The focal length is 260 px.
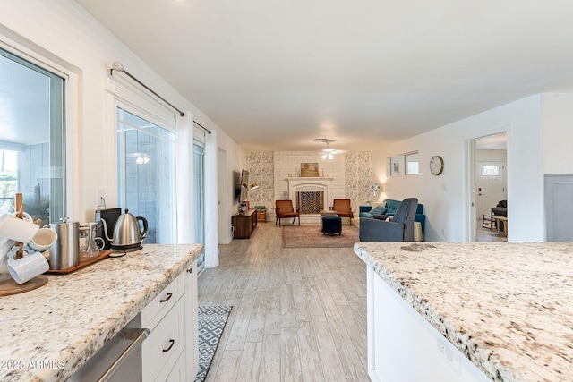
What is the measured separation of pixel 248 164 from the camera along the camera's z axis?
8.80m

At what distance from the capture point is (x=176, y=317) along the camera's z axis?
137cm

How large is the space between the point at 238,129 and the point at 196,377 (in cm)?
418

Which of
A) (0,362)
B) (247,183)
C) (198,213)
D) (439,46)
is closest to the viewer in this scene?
(0,362)

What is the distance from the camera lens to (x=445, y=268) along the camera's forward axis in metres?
1.14

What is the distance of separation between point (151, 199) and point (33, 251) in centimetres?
152

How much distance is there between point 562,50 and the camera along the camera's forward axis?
2.15 meters

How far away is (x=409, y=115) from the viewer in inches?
165

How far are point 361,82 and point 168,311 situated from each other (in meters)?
2.67

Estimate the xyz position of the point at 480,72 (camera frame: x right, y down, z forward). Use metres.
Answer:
(1.89, -1.16, 2.53)

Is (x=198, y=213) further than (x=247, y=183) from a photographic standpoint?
No

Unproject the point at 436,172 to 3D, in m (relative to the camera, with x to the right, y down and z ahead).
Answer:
(3.07, -0.39, 5.31)

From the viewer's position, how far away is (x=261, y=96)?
10.3 ft

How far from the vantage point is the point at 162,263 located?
133 centimetres

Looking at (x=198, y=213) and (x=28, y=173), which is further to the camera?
(x=198, y=213)

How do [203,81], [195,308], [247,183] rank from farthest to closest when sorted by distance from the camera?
[247,183], [203,81], [195,308]

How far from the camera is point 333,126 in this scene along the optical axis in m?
4.83

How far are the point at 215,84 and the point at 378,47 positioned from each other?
1.65 meters

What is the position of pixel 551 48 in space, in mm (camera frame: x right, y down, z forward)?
(2162, -1163, 2119)

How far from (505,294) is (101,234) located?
1.99 m

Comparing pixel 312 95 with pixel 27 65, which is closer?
pixel 27 65

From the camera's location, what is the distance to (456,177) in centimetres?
475

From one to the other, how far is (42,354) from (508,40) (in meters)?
3.07
